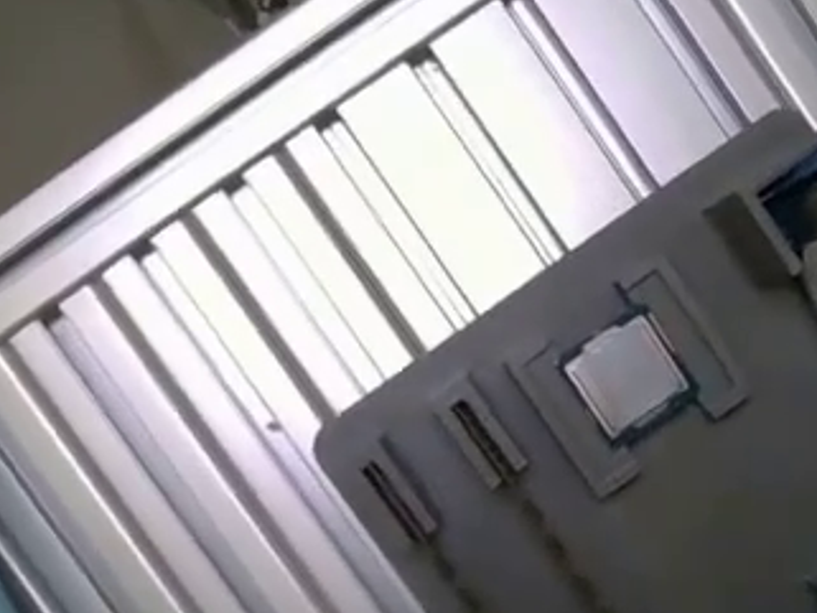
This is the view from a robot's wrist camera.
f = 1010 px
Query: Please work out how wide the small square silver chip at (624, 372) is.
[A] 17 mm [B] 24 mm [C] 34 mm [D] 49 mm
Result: C
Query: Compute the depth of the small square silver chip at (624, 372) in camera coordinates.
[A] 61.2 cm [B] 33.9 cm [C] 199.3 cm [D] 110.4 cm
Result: B
